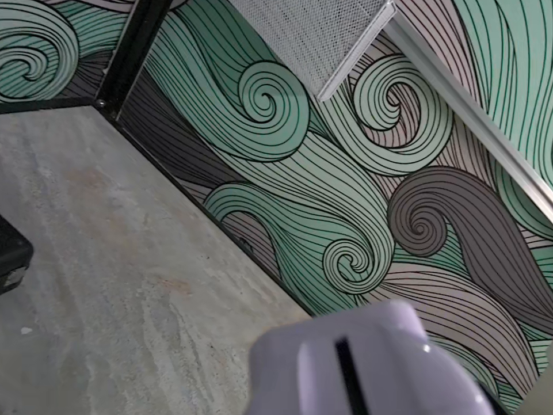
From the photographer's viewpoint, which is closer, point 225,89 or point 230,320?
point 230,320

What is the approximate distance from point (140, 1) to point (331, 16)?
0.326 metres

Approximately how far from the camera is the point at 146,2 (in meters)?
0.686

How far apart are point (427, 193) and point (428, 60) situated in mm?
192

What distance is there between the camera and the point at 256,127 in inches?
27.48

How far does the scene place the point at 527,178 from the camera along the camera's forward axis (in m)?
0.511

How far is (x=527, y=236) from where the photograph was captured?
21.82 inches

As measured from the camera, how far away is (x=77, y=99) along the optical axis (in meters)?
0.740

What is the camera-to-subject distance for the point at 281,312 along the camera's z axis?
638mm

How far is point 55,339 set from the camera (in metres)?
0.441

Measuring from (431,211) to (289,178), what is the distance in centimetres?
25.4

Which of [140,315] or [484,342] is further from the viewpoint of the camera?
[484,342]

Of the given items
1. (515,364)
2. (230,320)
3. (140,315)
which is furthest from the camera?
(515,364)

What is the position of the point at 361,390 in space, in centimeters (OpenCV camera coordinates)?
(1.5, 3.1, 6.6)

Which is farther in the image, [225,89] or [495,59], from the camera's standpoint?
[225,89]

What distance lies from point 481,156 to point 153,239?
0.499 metres

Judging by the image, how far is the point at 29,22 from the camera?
1.950 feet

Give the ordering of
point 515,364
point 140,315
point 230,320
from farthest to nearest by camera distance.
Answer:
point 515,364 → point 230,320 → point 140,315

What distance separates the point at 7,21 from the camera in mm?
573

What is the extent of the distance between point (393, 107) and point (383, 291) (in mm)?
311

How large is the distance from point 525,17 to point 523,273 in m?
0.365

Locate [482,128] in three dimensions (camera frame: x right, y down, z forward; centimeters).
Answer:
(29.8, -10.9, 52.1)

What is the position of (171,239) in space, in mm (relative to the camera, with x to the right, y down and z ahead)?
(-145, 47, 617)
